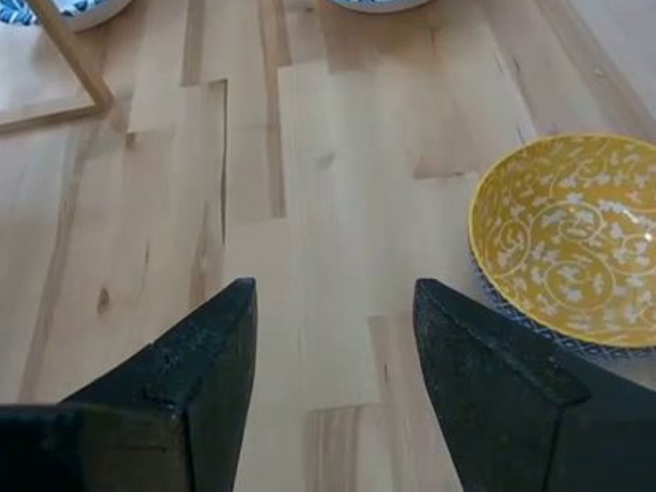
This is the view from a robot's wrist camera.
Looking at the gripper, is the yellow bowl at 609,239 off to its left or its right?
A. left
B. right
B
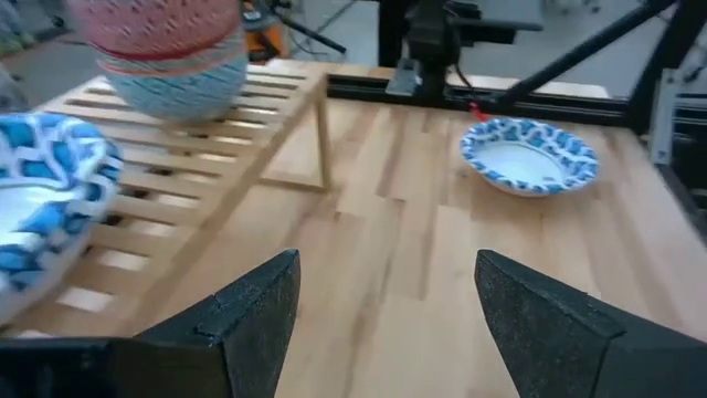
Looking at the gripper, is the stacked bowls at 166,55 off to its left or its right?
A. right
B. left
B
